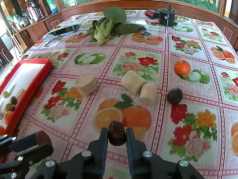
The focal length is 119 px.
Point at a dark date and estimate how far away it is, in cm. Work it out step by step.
Location: (116, 133)
Opposite edges: (117, 120), (117, 146)
Size in pixels = 146 - 120 = 26 px
True size ≈ 2.6 cm
Depth = focal length · true size / size in pixels = 119 · 2.6 / 26 = 11.9 cm
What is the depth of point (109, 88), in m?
0.215
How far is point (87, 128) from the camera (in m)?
0.181
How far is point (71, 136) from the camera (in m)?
0.176
